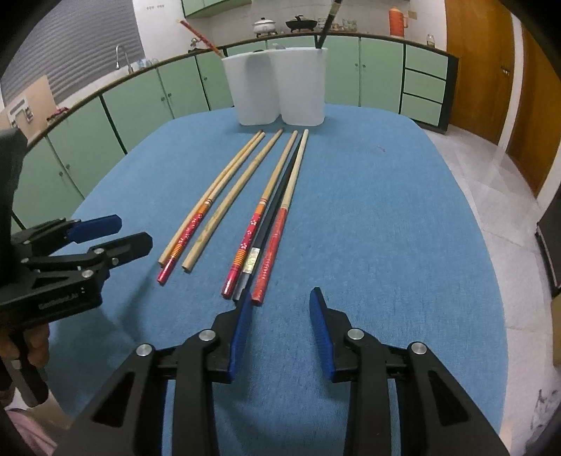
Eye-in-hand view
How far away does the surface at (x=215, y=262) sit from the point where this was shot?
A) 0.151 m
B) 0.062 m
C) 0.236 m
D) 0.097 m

A) 0.151 m

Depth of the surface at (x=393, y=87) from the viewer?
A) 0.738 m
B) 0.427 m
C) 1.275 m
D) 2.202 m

C) 1.275 m

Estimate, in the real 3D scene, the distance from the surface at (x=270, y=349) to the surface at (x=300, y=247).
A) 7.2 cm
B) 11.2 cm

A) 7.2 cm

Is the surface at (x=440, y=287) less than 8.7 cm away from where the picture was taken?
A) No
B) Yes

A) No

